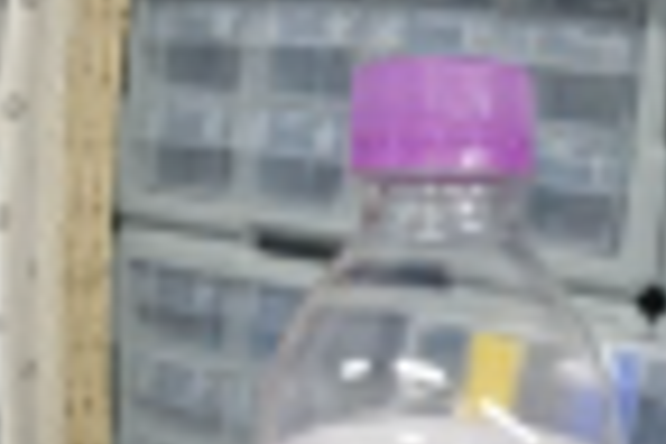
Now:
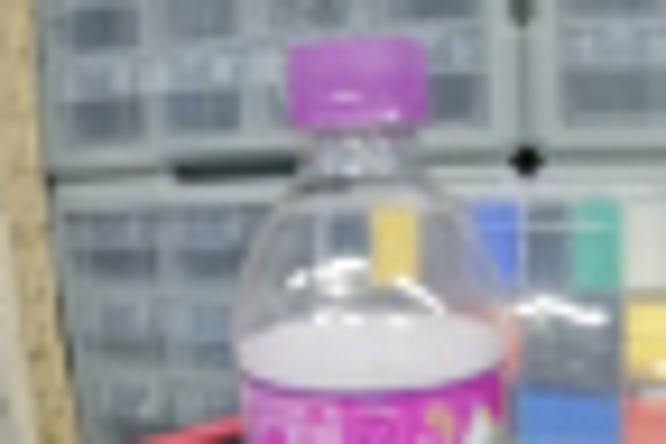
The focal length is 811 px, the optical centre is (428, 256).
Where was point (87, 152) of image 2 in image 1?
[165, 198]
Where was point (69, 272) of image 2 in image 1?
[127, 323]
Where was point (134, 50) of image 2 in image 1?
[231, 95]
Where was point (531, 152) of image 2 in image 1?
[661, 294]
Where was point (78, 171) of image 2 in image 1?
[151, 217]
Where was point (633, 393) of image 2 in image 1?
out of view
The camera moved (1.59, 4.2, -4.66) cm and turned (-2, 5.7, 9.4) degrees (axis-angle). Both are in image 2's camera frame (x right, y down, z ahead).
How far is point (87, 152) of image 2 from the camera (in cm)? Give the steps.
Match in image 1: (165, 198)
Lens distortion: too large to triangulate
Depth by eye: about 43.2 cm
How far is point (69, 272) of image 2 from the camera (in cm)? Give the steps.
Match in image 1: (127, 323)
Lens distortion: too large to triangulate
Depth by eye: about 45.1 cm
